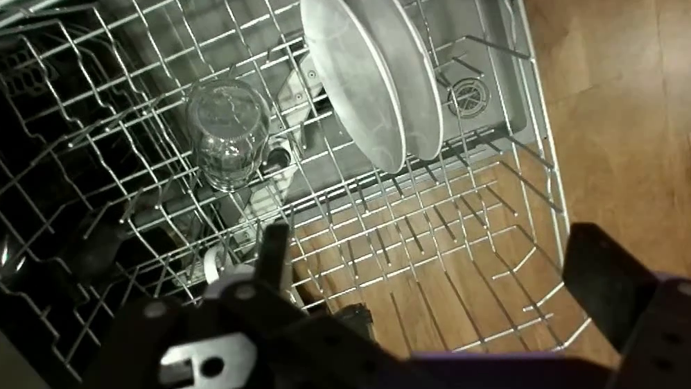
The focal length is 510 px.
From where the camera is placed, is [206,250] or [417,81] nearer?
[417,81]

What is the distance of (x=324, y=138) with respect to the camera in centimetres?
61.6

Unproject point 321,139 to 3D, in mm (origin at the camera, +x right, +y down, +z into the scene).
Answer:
(-31, -70, 636)

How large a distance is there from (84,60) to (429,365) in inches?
22.05

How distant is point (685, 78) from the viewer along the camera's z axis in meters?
1.231

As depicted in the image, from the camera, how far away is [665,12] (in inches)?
45.63

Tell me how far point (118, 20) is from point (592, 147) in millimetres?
1148

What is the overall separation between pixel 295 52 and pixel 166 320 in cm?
49.9

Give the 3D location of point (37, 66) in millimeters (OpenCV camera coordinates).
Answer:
(-321, -133, 523)

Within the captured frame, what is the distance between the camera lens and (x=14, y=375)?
1.131 ft

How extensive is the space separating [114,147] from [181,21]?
0.560ft

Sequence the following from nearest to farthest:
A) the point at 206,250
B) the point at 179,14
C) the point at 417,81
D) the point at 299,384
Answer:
the point at 299,384 → the point at 417,81 → the point at 179,14 → the point at 206,250

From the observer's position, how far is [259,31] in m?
0.565

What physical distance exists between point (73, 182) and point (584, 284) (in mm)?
576

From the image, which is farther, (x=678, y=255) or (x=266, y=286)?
(x=678, y=255)

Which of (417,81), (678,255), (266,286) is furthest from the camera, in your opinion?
(678,255)

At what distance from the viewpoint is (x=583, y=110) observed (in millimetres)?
1243

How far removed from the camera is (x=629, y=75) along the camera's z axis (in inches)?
47.92

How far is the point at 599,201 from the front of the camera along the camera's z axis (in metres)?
1.350

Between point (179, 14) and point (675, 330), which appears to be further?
point (179, 14)

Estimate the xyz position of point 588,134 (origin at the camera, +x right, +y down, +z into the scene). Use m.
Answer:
(0.602, -0.150, 1.270)

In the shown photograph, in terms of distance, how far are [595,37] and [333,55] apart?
2.958 feet

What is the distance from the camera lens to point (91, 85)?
20.96 inches
